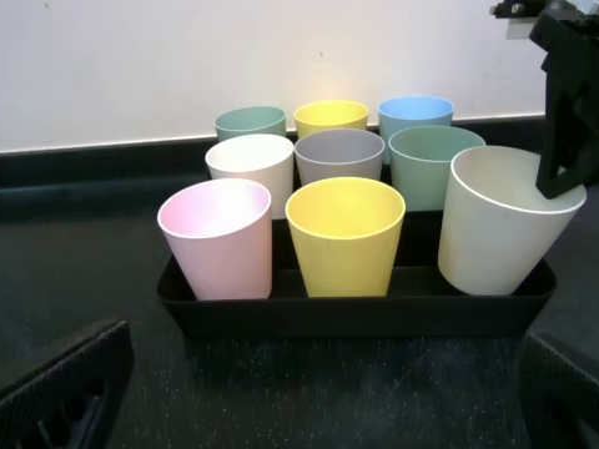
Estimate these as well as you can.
Do you think the spot at 588,392 or the plain white wall at 137,62 is closer to the camera?

The spot at 588,392.

Tell me the distance from the viewpoint to the low dark upstand at 38,159. Answer in centimeters. Roughly is fine.

53 centimetres.

In terms of distance from the camera, does the spot at 578,168 exceed the spot at 338,281?

No.

Judge whether the spot at 392,260 lies more than 37 centimetres away from the camera.

No.

Estimate depth: the spot at 255,404. Answer in centimeters. Roughly is fine.

25 centimetres.

distance from camera to the spot at 65,258? Answer in centimeters. Roughly is fine.

41 centimetres.

Depth reading at the spot at 222,215? Answer in centimeters. Roughly is fine.

31 centimetres.

